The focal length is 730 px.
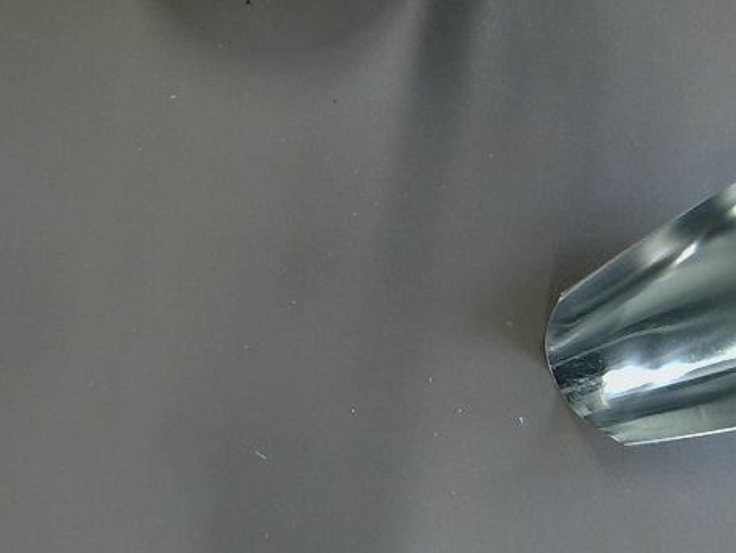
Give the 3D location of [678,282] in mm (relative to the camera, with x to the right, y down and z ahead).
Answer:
(125, 2, 296)

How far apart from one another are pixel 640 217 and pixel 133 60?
0.25m

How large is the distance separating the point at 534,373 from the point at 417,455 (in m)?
0.06

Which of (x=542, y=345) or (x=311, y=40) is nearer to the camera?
(x=542, y=345)

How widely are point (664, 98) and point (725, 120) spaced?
2.9 cm

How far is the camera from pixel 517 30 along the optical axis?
34.2 centimetres

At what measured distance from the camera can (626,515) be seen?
1.033 ft

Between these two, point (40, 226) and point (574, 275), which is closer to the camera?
point (574, 275)

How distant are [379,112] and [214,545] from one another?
213 millimetres

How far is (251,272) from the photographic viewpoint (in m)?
0.34

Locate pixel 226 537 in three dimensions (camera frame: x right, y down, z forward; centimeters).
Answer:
(-6.4, 11.9, 32.7)

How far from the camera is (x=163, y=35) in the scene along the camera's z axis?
14.02 inches

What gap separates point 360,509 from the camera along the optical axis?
0.32m

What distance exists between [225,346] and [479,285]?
120mm

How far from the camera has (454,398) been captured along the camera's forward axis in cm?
32.6

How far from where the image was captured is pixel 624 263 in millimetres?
312

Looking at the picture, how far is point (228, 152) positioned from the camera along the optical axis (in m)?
0.35

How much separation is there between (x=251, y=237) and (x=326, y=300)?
0.05 meters

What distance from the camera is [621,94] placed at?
335mm

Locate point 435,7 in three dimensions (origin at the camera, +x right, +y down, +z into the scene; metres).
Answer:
(0.031, -0.126, 0.347)
